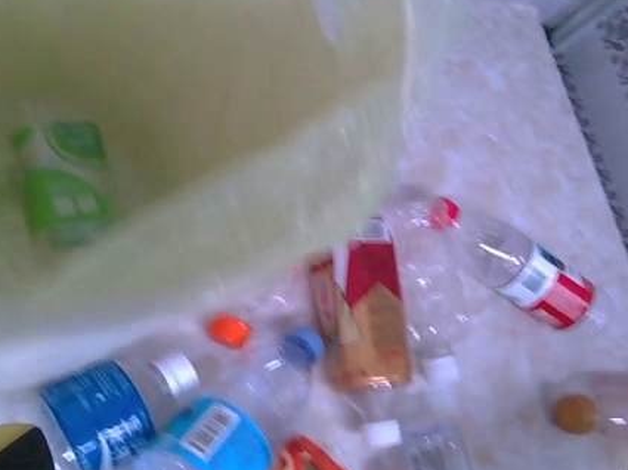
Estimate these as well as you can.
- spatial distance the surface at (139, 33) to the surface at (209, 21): 6 centimeters
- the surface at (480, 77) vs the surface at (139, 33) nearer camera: The surface at (139, 33)
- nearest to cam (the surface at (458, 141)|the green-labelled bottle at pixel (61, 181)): The green-labelled bottle at pixel (61, 181)
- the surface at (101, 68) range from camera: 40 centimeters
